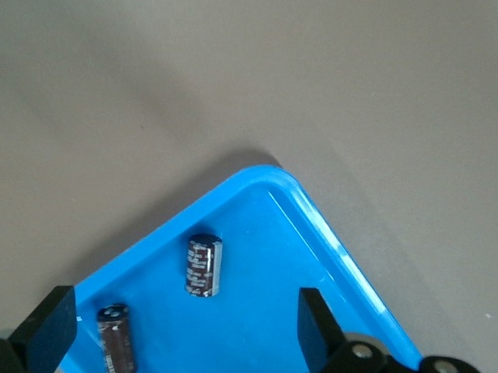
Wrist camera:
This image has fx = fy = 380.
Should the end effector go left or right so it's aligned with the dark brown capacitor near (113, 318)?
Left.
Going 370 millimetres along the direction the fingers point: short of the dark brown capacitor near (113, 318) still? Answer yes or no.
No.
